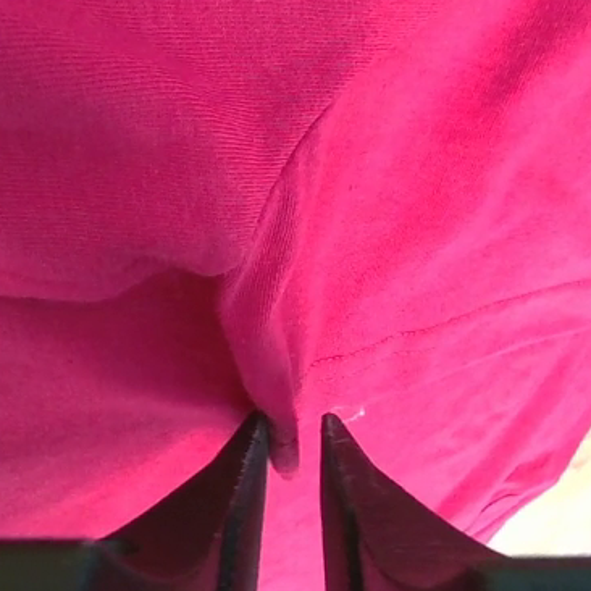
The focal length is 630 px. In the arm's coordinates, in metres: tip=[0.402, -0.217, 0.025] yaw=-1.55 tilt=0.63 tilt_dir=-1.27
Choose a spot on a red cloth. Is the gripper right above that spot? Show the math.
Red cloth: at (104, 204)
Where the gripper would land: (284, 420)
Offset right in the picture ≈ -0.032 m
Offset up in the picture ≈ 0.067 m
Picture right, in the arm's axes = (cos(yaw), sin(yaw)) = (cos(-1.55), sin(-1.55)) = (0.021, -1.000)
Picture up, in the arm's axes = (-sin(yaw), cos(yaw)) = (1.000, 0.021)
Move = offset right × picture right + offset up × picture up = -0.032 × (0.021, -1.000) + 0.067 × (1.000, 0.021) = (0.066, 0.033) m
Target = tip + move = (0.402, -0.217) + (0.066, 0.033) = (0.468, -0.184) m
Distance to move = √(0.066² + 0.033²) = 0.074 m
Lined up (within 0.02 m)? 0.074 ≥ 0.02, so no
